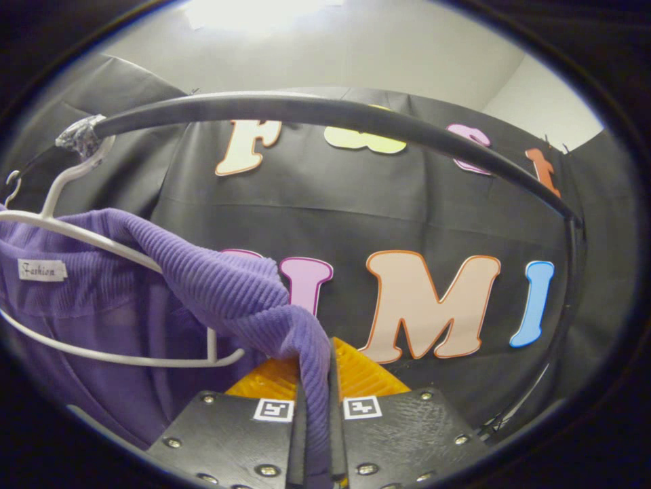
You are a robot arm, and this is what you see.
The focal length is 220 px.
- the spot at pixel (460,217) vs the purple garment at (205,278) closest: purple garment at (205,278)
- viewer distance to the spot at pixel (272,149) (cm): 60
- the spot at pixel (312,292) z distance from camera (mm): 503
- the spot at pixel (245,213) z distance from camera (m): 0.57
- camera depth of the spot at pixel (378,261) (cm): 46
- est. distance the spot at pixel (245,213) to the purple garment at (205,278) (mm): 513
